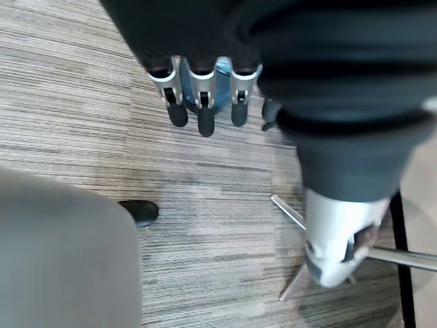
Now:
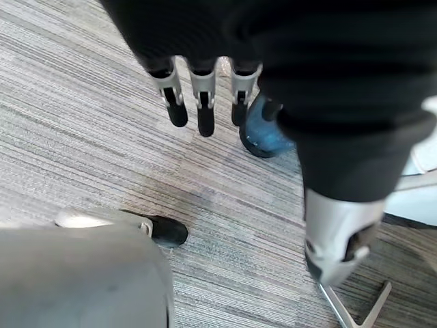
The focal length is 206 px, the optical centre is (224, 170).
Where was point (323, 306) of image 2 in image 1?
[294, 228]
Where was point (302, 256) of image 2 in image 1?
[267, 194]
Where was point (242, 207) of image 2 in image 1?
[203, 168]
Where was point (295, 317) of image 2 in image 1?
[274, 245]
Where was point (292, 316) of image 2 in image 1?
[271, 244]
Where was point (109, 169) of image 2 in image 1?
[48, 170]
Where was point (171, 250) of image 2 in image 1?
[146, 228]
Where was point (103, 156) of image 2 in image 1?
[35, 158]
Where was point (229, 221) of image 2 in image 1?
[195, 184]
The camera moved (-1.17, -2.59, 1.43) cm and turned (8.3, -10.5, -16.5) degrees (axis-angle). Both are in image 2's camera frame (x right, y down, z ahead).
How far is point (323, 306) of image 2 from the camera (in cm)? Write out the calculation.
In image 1: (294, 228)
Lens distortion: small
With the camera's turn undone = (294, 228) rotated by (-8.3, 10.5, 16.5) degrees = (317, 294)
Shift in y = 294 - 306 = -12 px
Pixels from centre = 294 - 170 = 124 px
Depth = (focal length * move down - pixels from centre * move ahead) / shift = (206 * (-2.59) - 124 * 1.43) / (-12) = (-533.54 - 177.32) / (-12) = -710.86 / (-12) = 59.2 cm
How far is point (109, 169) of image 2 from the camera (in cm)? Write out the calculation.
In image 1: (48, 170)
Lens distortion: small
With the camera's turn undone = (48, 170) rotated by (-8.3, 10.5, 16.5) degrees = (108, 159)
Shift in y = 159 - 169 = -10 px
Pixels from centre = 159 - 170 = -11 px
Depth = (focal length * move down - pixels from centre * move ahead) / shift = (206 * (-2.59) - (-11) * 1.43) / (-10) = (-533.54 - (-15.73)) / (-10) = -517.81 / (-10) = 51.8 cm
